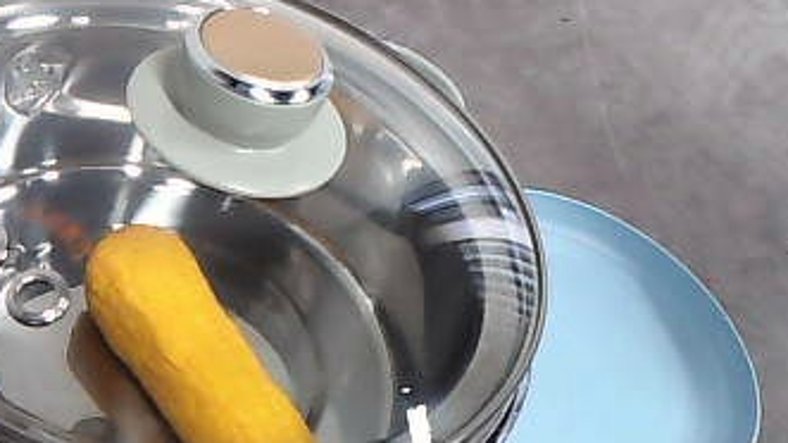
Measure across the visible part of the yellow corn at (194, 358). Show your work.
Real size ≈ 4.0 cm
Edge pixels: (146, 392), (242, 326)
Size in pixels = √((242 − 146)² + (392 − 326)²) = 116 px
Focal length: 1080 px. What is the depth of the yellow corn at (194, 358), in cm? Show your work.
Distance from the camera = focal length × real size ÷ size in pixels = 1080 × 4.0 ÷ 116 = 37.2 cm
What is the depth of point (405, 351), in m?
0.434
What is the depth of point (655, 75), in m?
0.804
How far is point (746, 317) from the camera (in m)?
0.641
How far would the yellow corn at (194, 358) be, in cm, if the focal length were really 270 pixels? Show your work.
Distance from the camera = focal length × real size ÷ size in pixels = 270 × 4.0 ÷ 116 = 9.3 cm
